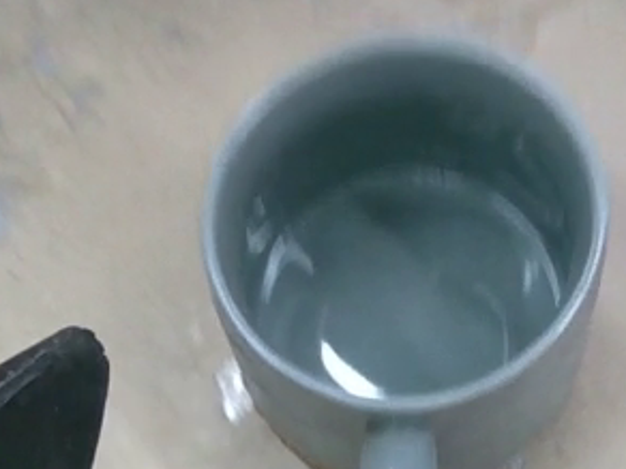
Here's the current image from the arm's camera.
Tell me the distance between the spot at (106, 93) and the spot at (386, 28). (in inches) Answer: about 4 inches
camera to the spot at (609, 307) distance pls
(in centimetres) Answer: about 28 centimetres
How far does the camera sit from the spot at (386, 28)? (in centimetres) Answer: about 33 centimetres
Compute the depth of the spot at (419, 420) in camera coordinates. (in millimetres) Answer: about 201 millimetres
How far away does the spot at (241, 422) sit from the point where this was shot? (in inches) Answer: about 11 inches
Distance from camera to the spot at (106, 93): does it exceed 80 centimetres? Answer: no
